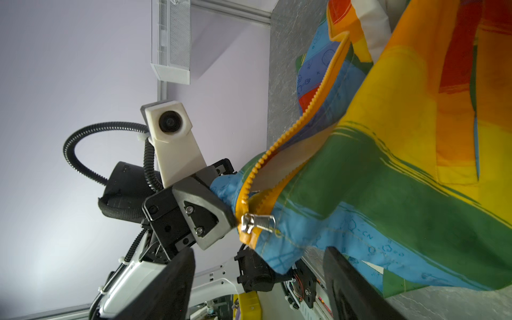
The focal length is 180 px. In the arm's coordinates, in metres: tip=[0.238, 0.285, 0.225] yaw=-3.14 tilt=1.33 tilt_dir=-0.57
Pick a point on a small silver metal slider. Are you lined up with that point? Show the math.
Small silver metal slider: pixel (251, 223)
Going straight down, the gripper lands at: (308, 249)
Offset right in the picture ≈ -0.017 m
Offset up in the picture ≈ 0.012 m
Picture right, in the arm's axes = (cos(yaw), sin(yaw)) = (cos(-3.14), sin(-3.14)) = (-1.000, -0.002)
Picture up, in the arm's axes = (-sin(yaw), cos(yaw)) = (0.002, -1.000)
Move = offset right × picture right + offset up × picture up = -0.017 × (-1.000, -0.002) + 0.012 × (0.002, -1.000) = (0.017, -0.012) m
New position = tip + move = (0.238, 0.285) + (0.017, -0.012) = (0.255, 0.273) m
Distance to move = √(0.017² + (-0.012)²) = 0.021 m
Lined up (within 0.02 m)? 0.021 ≥ 0.02, so no
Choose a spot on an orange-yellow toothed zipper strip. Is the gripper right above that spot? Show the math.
Orange-yellow toothed zipper strip: pixel (308, 115)
Going straight down, the gripper lands at: (308, 249)
Offset right in the picture ≈ -0.017 m
Offset up in the picture ≈ 0.079 m
Picture right, in the arm's axes = (cos(yaw), sin(yaw)) = (cos(-3.14), sin(-3.14)) = (-1.000, -0.002)
Picture up, in the arm's axes = (-sin(yaw), cos(yaw)) = (0.002, -1.000)
Move = offset right × picture right + offset up × picture up = -0.017 × (-1.000, -0.002) + 0.079 × (0.002, -1.000) = (0.017, -0.079) m
New position = tip + move = (0.238, 0.285) + (0.017, -0.079) = (0.255, 0.206) m
Distance to move = √(0.017² + (-0.079)²) = 0.081 m
Lined up (within 0.02 m)? 0.081 ≥ 0.02, so no
